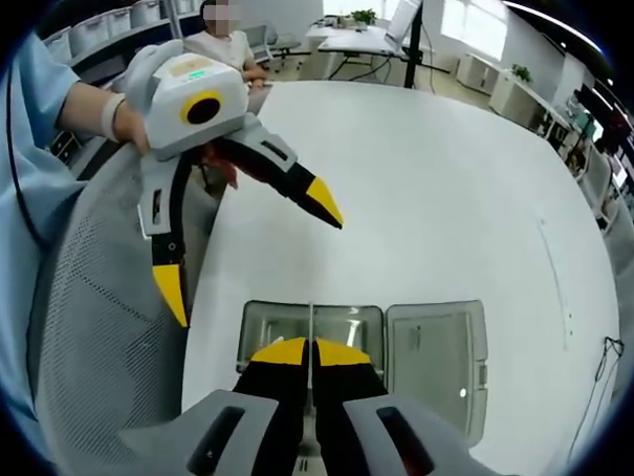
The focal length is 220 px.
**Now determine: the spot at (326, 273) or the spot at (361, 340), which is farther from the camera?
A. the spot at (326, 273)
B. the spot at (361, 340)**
A

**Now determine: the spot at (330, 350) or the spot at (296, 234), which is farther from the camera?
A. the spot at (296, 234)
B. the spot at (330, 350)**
A

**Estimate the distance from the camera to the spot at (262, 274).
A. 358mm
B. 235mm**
B

